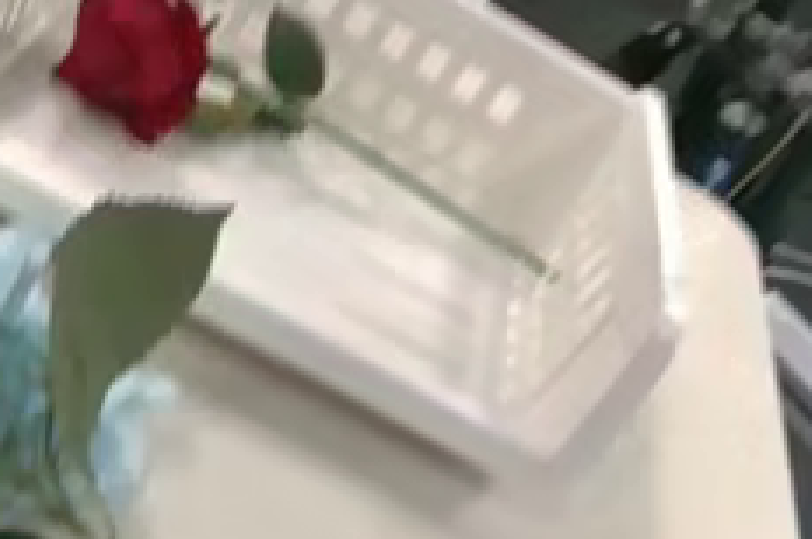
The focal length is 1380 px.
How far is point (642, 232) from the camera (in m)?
0.703
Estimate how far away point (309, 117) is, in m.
0.821
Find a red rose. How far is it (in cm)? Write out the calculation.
Pixel: (138, 50)
Endpoints: (85, 0), (195, 97)
Size in pixels = sqrt((195 - 85)**2 + (97 - 0)**2) = 147 px
Actual size ~ 7.2 cm
Distance from the camera = focal length * actual size / size in pixels = 1380 * 7.2 / 147 = 67.6 cm
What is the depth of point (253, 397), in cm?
60.7
